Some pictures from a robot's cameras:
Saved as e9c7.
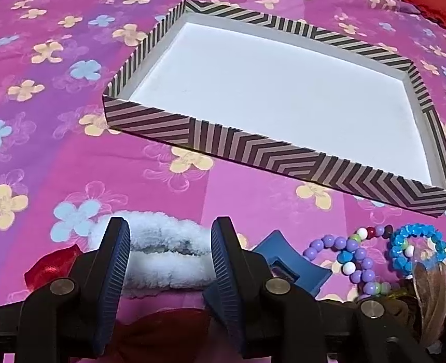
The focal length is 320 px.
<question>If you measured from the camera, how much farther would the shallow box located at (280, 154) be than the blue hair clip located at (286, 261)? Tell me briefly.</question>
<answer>It's 52 mm farther away.</answer>
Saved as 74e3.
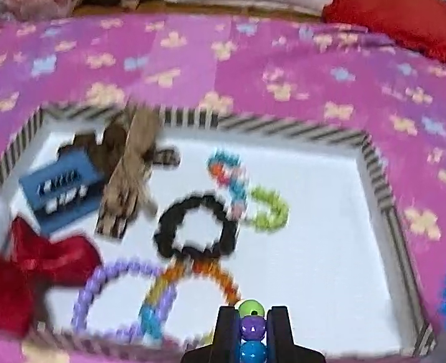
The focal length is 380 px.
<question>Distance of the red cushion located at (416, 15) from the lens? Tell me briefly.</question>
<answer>Its depth is about 695 mm.</answer>
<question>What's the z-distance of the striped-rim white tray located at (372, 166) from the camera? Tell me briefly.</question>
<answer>The striped-rim white tray located at (372, 166) sits about 331 mm away.</answer>
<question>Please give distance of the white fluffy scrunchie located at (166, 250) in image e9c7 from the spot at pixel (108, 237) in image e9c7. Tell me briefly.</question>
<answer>That's roughly 76 mm.</answer>
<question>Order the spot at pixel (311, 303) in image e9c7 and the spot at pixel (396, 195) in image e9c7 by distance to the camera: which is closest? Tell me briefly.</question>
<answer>Pretty sure it's the spot at pixel (311, 303) in image e9c7.</answer>
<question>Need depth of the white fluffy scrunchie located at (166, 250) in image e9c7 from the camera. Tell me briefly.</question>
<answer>Around 174 mm.</answer>
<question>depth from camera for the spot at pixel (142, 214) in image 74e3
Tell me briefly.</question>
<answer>Roughly 304 mm from the viewpoint.</answer>
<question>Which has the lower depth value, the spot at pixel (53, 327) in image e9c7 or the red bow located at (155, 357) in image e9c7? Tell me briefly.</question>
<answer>The spot at pixel (53, 327) in image e9c7 is the nearer one.</answer>
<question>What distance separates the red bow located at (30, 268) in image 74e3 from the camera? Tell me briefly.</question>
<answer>219 mm.</answer>
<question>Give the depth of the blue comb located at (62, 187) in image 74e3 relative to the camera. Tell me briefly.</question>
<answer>About 288 mm from the camera.</answer>
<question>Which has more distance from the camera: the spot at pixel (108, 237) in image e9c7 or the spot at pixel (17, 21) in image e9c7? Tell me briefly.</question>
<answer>Farther: the spot at pixel (17, 21) in image e9c7</answer>
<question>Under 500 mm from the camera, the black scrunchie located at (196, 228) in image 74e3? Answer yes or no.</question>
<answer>yes</answer>
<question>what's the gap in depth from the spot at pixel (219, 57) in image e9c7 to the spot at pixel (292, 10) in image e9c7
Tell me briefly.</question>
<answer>About 97 mm.</answer>
